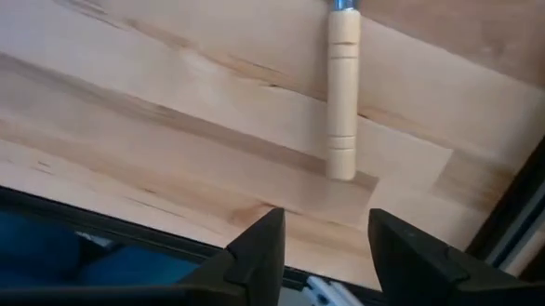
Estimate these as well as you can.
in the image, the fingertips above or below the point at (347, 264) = above
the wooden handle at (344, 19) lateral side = right
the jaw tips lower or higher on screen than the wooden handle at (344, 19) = lower
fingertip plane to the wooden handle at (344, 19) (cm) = 8.7
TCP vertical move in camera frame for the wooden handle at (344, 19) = up
